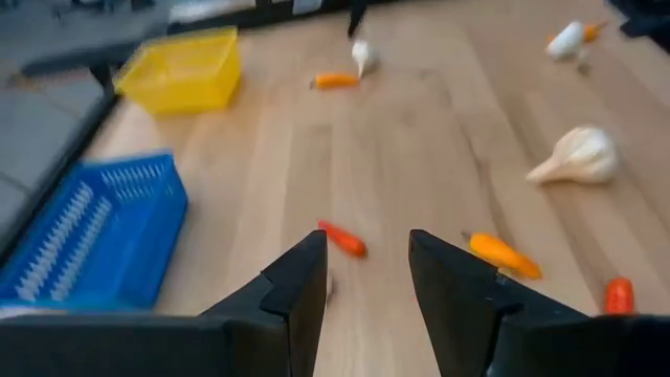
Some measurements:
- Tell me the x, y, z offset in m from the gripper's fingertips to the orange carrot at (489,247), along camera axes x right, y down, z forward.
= (0.106, 0.024, 0.148)
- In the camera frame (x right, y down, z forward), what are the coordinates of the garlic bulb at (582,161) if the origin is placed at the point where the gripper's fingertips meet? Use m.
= (0.184, -0.043, 0.156)
